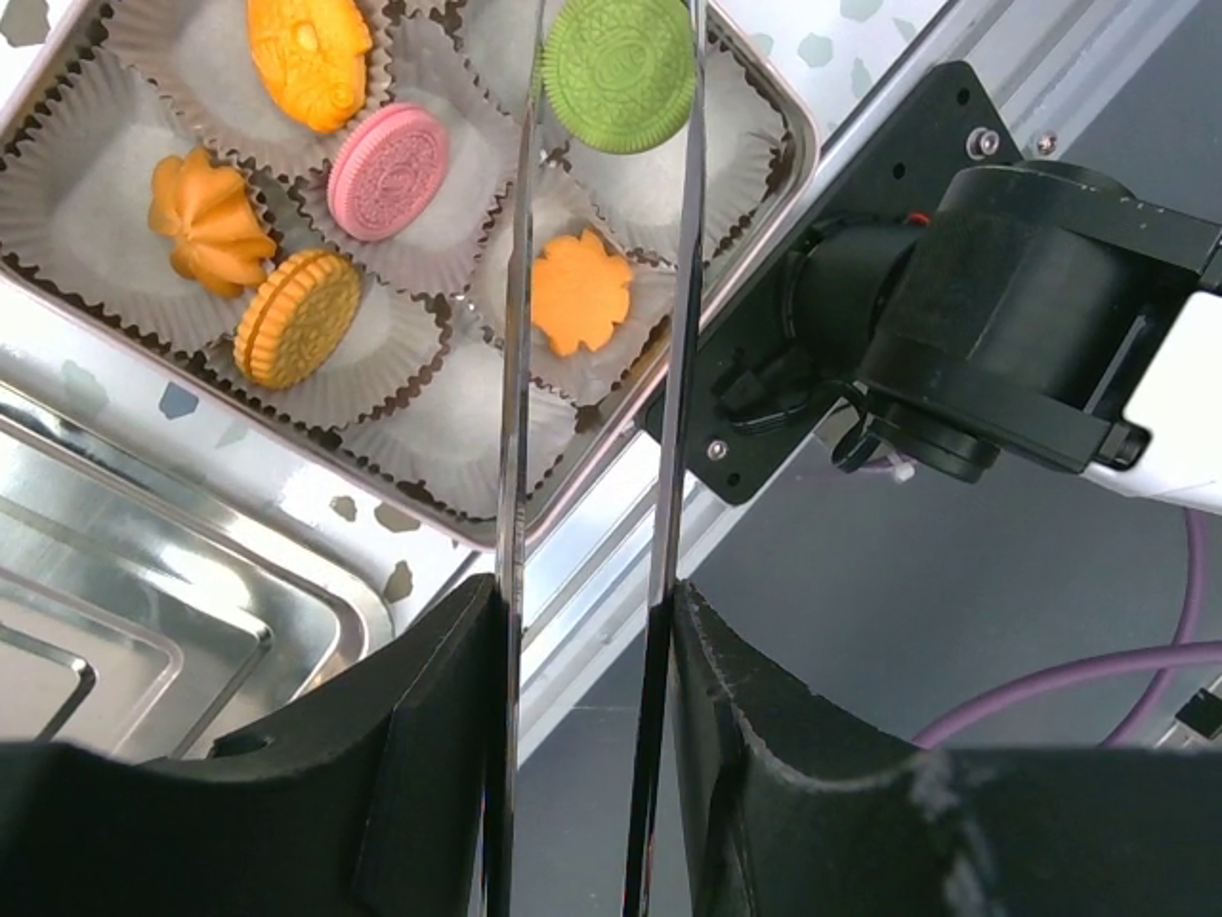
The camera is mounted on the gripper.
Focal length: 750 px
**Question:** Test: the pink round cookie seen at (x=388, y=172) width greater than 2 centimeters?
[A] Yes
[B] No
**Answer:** [A]

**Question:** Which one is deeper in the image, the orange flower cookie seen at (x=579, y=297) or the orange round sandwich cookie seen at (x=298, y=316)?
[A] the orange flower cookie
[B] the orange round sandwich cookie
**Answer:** [A]

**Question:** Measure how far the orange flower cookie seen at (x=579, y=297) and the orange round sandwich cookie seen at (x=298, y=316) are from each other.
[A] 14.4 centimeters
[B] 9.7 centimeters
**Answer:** [B]

